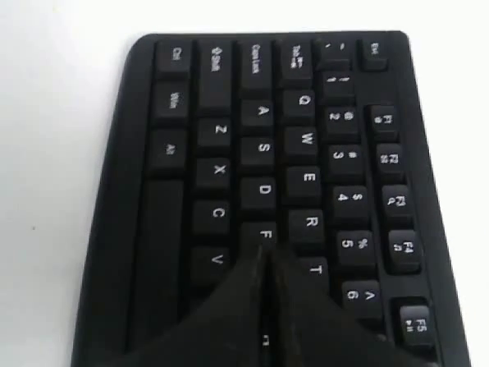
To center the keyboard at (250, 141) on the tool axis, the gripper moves 0.2 in to the left and 1.1 in up.
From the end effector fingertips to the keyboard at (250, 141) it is 3.0 in.
